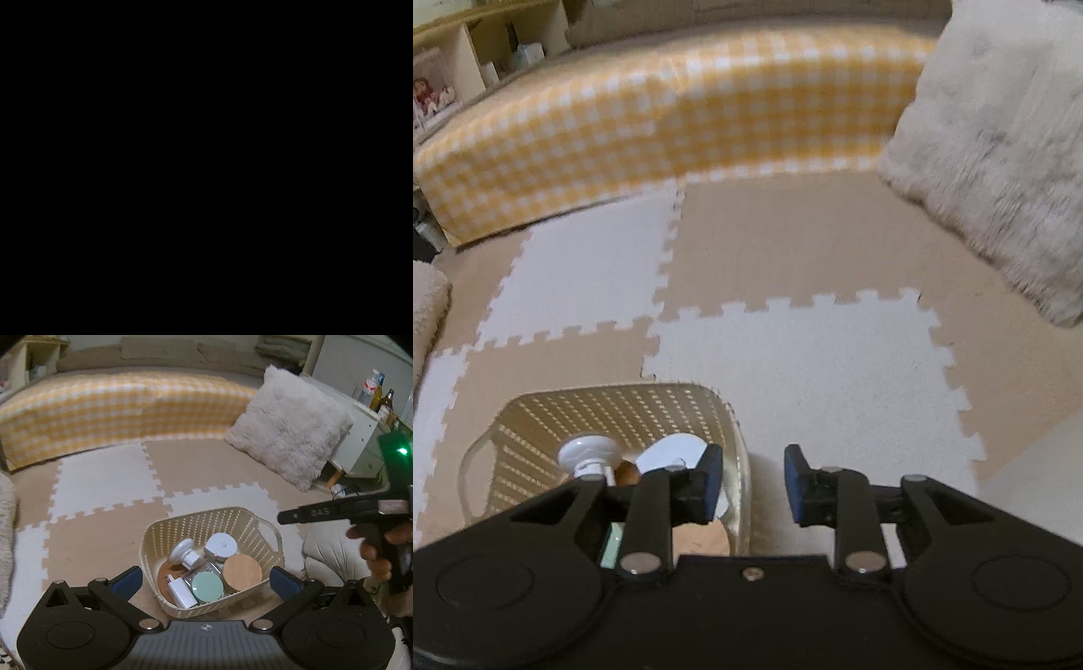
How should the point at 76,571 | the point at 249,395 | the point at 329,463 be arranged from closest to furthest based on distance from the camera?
the point at 76,571, the point at 249,395, the point at 329,463

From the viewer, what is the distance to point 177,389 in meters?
0.479

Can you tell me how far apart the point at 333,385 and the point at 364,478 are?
42.03 inches

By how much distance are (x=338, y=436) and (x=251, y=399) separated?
33.8cm

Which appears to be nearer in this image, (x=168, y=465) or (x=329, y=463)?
(x=168, y=465)

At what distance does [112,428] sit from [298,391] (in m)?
0.615

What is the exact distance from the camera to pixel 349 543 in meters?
0.309

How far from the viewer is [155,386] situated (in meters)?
0.450

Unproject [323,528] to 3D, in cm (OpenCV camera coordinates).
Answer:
(26.8, 1.3, 37.9)

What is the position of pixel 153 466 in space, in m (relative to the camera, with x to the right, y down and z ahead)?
(-0.145, -0.162, 0.517)

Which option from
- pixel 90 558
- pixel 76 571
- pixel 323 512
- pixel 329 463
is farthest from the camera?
pixel 329 463

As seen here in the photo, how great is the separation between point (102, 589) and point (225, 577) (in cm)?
22.8

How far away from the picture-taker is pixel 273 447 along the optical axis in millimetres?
569

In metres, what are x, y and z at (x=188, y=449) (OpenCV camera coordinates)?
(-0.056, -0.249, 0.614)

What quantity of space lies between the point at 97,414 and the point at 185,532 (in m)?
0.455

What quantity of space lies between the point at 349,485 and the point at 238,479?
1.599 ft

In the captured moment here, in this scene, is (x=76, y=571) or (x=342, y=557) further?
(x=342, y=557)

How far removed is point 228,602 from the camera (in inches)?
9.72

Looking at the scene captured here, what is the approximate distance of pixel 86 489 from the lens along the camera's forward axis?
0.414 m

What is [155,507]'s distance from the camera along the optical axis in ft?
1.371

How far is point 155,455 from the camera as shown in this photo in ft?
1.824

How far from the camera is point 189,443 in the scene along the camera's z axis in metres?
0.639

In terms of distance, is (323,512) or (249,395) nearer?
(323,512)
